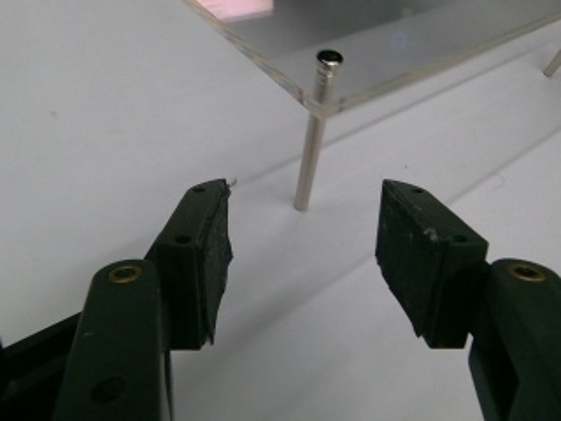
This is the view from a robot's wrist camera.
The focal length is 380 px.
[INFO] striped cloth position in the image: not visible
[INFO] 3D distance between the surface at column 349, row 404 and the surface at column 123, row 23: 20.8 centimeters
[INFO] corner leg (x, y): column 309, row 158
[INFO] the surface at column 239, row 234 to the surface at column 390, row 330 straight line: 6.9 centimeters
